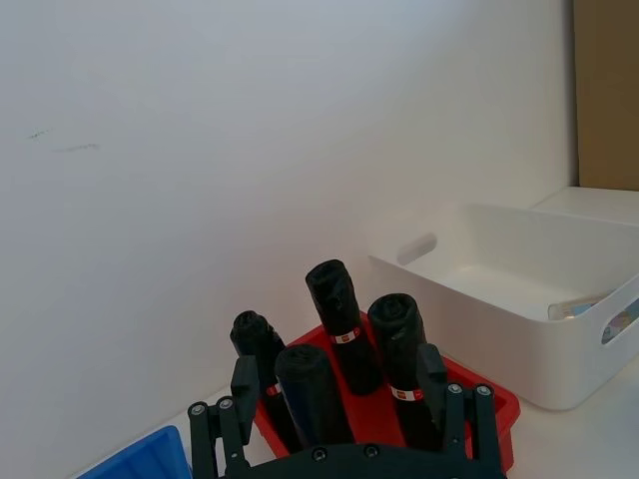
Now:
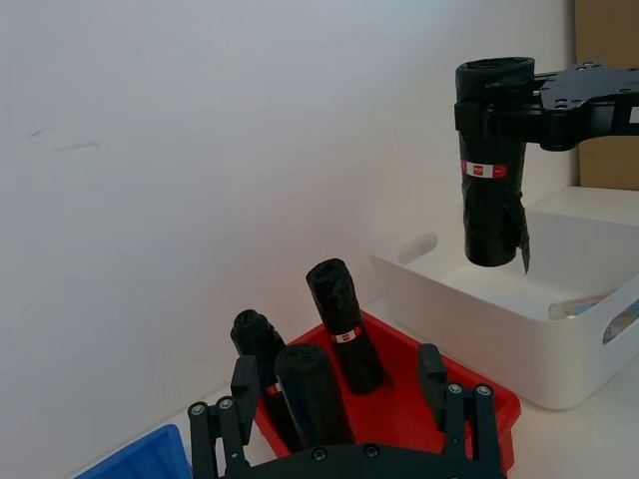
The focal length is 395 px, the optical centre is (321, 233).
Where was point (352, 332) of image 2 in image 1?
[352, 333]
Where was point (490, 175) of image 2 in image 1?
moved
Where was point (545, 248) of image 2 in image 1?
[544, 249]
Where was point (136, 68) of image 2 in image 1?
[135, 70]
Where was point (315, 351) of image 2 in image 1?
[314, 352]
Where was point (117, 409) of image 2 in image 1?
[117, 410]
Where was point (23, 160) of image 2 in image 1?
[23, 161]
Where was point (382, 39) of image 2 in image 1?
[381, 40]
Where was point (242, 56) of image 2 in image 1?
[241, 57]
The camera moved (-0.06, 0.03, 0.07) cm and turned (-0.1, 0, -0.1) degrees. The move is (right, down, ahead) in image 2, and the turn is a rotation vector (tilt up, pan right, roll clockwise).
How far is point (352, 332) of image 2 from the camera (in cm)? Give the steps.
Same point in image 1: (352, 333)
Lens distortion: small
Without the rotation = (352, 333) rotated by (0.1, 0, 0.1) degrees = (352, 332)
Disparity in x = 352 - 352 = 0 px, too small to triangulate
Estimated depth ≈ 41.5 cm
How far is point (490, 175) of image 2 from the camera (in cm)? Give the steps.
Same point in image 1: it moved, so can't triangulate
Estimated depth ≈ 27.0 cm
